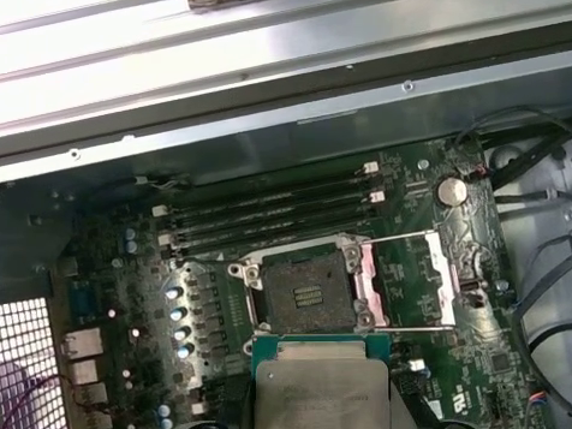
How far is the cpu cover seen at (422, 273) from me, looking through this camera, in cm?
33.3 centimeters
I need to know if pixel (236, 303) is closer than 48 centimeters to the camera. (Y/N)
Y
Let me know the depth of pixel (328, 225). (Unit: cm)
33.6 centimeters
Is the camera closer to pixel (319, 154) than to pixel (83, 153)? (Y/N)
N
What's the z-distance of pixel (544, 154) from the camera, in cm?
34.1 centimeters
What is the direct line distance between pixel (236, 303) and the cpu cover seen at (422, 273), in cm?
13.2 centimeters
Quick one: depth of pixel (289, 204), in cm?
33.8 centimeters
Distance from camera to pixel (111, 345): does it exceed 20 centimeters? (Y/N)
Y
